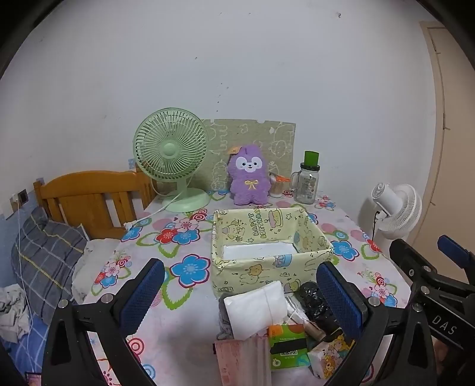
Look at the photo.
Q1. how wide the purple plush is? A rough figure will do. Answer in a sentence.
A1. The width of the purple plush is 5 inches.

